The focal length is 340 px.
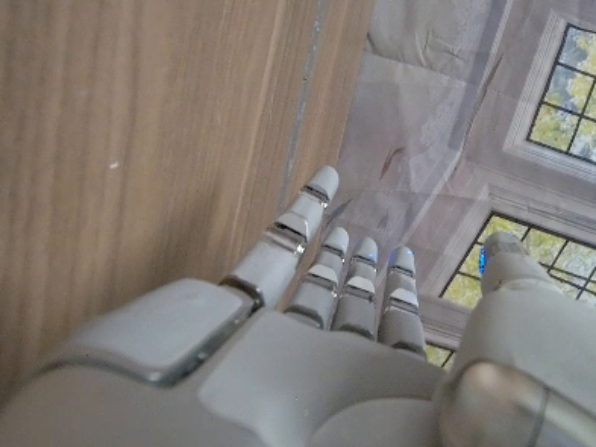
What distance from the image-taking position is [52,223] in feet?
0.414

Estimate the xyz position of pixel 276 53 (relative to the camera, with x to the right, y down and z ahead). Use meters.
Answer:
(-0.011, -0.106, 0.248)

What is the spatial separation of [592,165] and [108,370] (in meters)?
0.648

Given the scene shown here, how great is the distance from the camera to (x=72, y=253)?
135 mm

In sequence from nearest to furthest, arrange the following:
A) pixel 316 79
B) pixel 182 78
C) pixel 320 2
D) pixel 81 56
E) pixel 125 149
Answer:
1. pixel 81 56
2. pixel 125 149
3. pixel 182 78
4. pixel 320 2
5. pixel 316 79

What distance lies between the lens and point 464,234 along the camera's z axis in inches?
20.50

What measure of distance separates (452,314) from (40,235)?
1.841 ft

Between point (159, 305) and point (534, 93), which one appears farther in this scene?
point (534, 93)

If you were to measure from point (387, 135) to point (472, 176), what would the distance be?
0.153 m

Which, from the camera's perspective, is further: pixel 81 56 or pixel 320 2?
pixel 320 2

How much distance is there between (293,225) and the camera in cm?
13.2

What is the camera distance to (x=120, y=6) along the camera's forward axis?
0.427ft

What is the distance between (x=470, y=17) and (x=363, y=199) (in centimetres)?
30.8

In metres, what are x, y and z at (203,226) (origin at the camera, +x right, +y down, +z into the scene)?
(-0.051, 0.003, 0.212)

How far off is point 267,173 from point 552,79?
48.3 cm

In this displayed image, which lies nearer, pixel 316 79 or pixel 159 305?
pixel 159 305

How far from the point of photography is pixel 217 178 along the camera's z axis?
0.704ft

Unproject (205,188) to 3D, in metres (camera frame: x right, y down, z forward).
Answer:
(-0.048, -0.017, 0.204)

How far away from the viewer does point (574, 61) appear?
17.88 inches

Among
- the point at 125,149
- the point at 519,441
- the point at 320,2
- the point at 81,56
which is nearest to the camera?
the point at 519,441

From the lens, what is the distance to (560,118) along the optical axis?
0.466m

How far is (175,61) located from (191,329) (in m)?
0.121

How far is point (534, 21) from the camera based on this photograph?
1.535 ft
